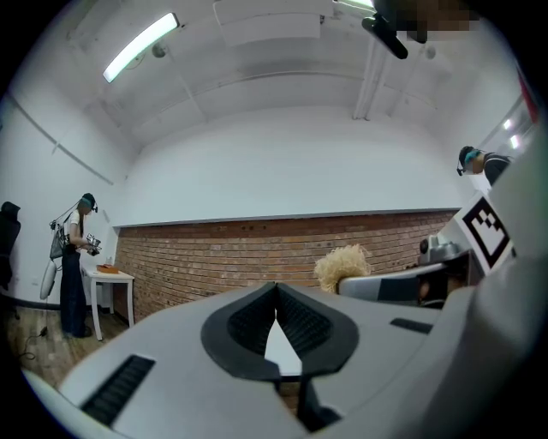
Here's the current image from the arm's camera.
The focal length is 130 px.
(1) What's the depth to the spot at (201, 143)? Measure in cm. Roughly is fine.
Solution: 144 cm or so.
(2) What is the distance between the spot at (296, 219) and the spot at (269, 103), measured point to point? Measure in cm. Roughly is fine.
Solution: Roughly 176 cm.
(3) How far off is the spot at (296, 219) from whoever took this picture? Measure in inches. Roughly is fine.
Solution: About 44 in from the camera.
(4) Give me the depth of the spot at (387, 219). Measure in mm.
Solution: The camera is 1015 mm from the spot at (387, 219).
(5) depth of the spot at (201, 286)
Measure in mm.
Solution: That's 1003 mm.
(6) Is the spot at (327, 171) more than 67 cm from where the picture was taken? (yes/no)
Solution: yes
